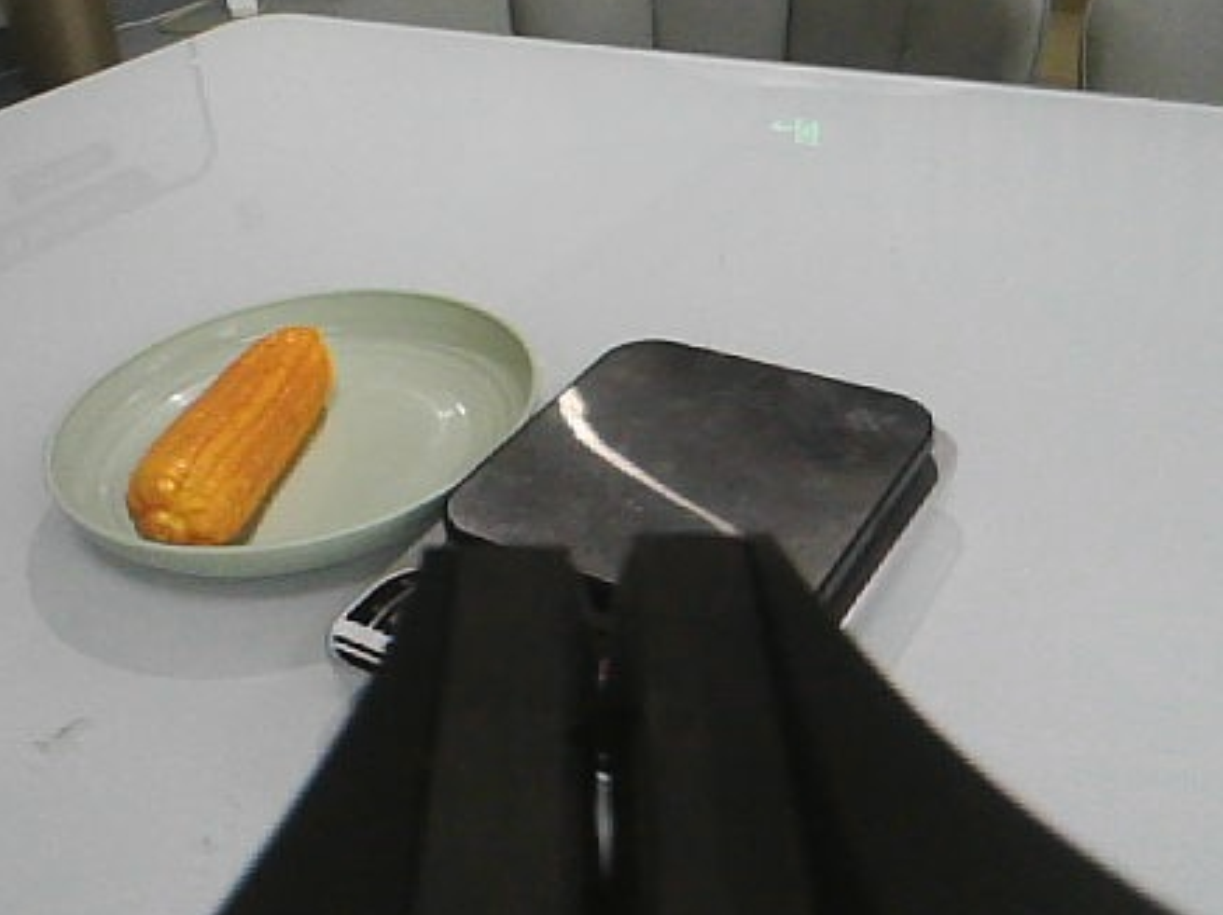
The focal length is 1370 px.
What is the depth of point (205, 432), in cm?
51.2
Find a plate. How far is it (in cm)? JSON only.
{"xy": [429, 370], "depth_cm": 61.3}
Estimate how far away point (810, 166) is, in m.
0.811
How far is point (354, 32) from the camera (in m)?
1.171
